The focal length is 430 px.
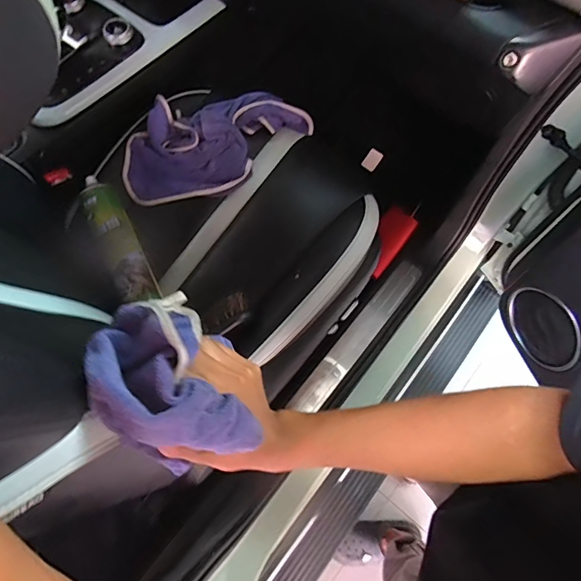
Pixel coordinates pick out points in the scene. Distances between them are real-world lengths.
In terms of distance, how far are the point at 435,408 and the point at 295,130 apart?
0.580m

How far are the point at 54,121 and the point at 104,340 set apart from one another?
1.782 ft

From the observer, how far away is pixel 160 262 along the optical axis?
0.798 meters

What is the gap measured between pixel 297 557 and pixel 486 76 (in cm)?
102.9

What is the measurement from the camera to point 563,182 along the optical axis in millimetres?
797

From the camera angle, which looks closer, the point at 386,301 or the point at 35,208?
the point at 35,208

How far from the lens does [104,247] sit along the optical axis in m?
0.685

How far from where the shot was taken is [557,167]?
2.549ft

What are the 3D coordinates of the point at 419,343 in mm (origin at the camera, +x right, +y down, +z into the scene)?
(305, 127, 1027)

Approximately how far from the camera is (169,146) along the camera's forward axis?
760mm

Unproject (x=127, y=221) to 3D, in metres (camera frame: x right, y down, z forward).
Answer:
(-0.275, -0.116, 0.718)

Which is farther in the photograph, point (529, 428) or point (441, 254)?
point (441, 254)

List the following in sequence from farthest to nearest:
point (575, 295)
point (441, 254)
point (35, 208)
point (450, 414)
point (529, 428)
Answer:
point (441, 254), point (575, 295), point (35, 208), point (450, 414), point (529, 428)

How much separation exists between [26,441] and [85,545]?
0.576 metres

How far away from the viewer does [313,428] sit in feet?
1.271

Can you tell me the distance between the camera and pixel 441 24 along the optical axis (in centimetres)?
56.3

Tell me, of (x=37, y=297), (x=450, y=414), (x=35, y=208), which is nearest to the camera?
(x=450, y=414)

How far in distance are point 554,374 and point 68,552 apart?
90.2cm

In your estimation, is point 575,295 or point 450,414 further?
point 575,295

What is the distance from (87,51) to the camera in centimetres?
70.1

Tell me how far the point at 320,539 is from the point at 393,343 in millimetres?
515

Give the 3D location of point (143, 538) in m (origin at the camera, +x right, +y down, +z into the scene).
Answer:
(-0.263, 0.443, 0.756)

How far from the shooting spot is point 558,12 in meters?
0.480
